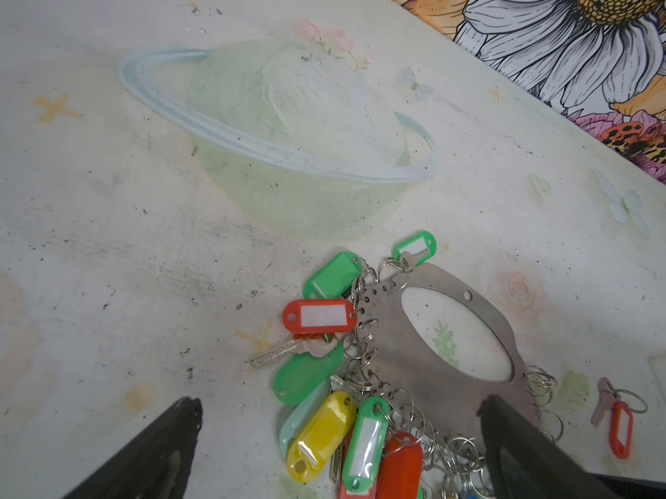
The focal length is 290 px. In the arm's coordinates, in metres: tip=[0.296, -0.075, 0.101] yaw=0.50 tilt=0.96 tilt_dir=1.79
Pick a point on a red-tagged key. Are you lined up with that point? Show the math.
Red-tagged key: at (620, 430)
Where the gripper would land if lowered vertically: (280, 407)
Gap right in the picture ≈ 0.311 m
Gap up in the picture ≈ -0.023 m
Picture right, in the arm's axes = (cos(yaw), sin(yaw)) = (cos(0.50), sin(0.50)) = (0.878, 0.479)
Picture up, in the arm's axes = (-sin(yaw), cos(yaw)) = (-0.479, 0.878)
Move = gap right × picture right + gap up × picture up = 0.311 × (0.878, 0.479) + (-0.023) × (-0.479, 0.878) = (0.284, 0.129) m
New position = tip + move = (0.296, -0.075) + (0.284, 0.129) = (0.580, 0.054) m
Distance to move = √(0.284² + 0.129²) = 0.312 m
Lined up (within 0.02 m)? 0.312 ≥ 0.02, so no
